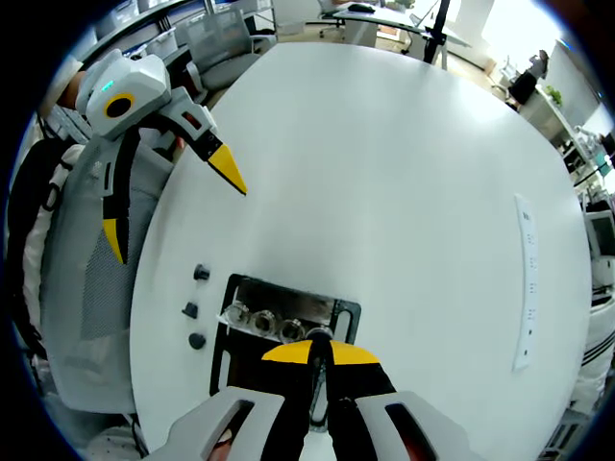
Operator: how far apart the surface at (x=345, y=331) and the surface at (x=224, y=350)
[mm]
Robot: 129 mm.
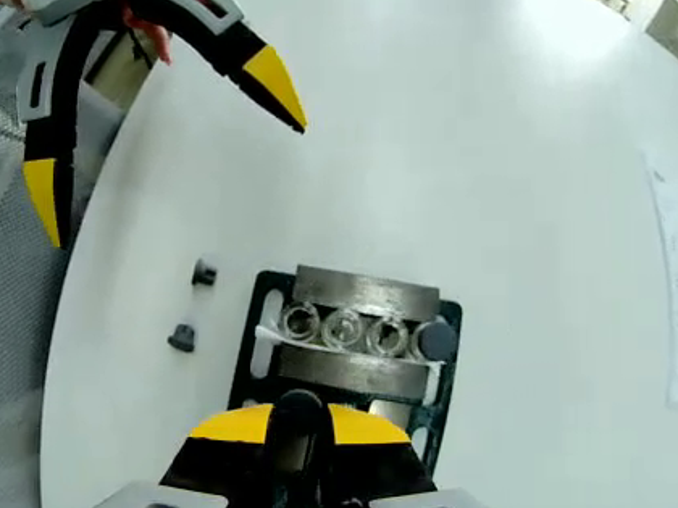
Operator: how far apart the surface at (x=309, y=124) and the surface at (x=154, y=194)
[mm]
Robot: 137 mm.
